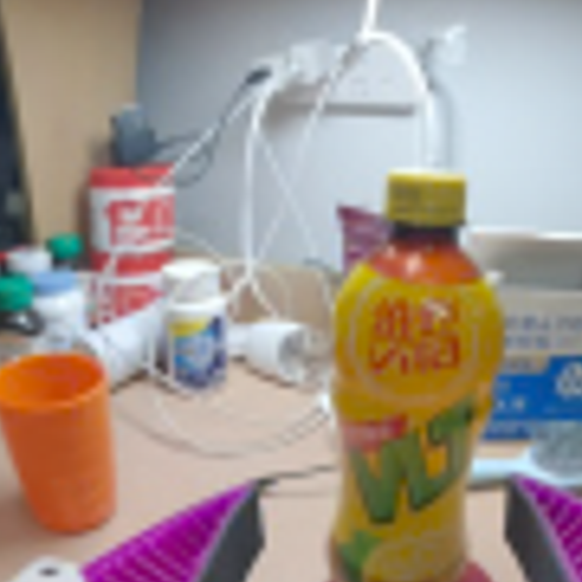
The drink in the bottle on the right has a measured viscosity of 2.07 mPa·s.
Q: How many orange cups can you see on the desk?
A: There is one orange cup on the desk.
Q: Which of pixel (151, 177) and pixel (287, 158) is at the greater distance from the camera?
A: Pixel (287, 158).
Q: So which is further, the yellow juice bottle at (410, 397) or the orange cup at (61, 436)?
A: The orange cup.
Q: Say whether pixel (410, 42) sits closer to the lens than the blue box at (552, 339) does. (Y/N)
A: N.
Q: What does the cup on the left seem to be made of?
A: The cup seems to be made of plastic.
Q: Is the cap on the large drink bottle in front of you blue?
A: No, the cap is yellow.
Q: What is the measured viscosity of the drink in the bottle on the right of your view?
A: 2.07 mPa·s
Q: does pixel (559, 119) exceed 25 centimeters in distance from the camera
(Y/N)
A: Y.
